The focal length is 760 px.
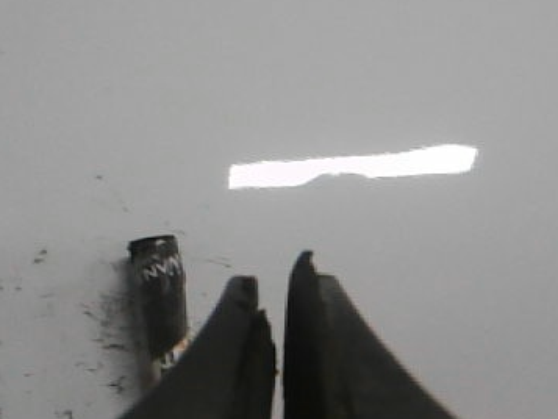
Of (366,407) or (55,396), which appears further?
(55,396)

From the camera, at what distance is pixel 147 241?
320mm

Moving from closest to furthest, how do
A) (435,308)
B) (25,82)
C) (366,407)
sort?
1. (366,407)
2. (25,82)
3. (435,308)

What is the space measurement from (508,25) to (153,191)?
0.182 meters

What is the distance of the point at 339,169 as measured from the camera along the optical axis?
348mm

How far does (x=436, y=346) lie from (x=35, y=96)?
0.689 ft

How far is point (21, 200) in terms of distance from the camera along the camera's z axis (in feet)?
1.086

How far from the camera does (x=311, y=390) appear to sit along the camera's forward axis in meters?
0.105

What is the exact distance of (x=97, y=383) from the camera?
1.101ft

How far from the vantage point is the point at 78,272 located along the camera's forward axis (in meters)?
0.334

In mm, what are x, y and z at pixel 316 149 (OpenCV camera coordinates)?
(17, -27, 347)

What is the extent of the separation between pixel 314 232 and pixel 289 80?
70 millimetres

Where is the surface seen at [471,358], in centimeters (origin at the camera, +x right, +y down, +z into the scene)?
(8.8, 6.8, 35.5)

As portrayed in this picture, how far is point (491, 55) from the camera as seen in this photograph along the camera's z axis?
356mm

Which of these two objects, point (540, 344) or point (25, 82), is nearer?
point (25, 82)

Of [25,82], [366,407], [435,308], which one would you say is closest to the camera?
[366,407]

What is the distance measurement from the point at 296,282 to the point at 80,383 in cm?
23.7

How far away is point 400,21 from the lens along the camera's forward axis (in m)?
0.351

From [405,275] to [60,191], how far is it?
15.8 centimetres

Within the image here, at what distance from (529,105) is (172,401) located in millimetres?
309

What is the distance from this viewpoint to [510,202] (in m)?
0.357

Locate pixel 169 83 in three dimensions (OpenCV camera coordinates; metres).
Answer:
(-0.049, -0.056, 0.339)
